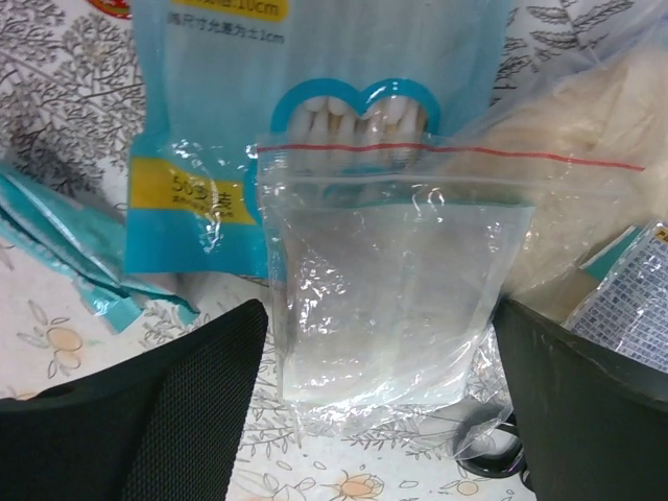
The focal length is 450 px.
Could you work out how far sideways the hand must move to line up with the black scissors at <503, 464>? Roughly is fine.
right by 5 centimeters
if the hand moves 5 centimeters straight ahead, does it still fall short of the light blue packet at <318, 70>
no
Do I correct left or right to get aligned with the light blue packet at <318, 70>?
left
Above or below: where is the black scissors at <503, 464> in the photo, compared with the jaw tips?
below
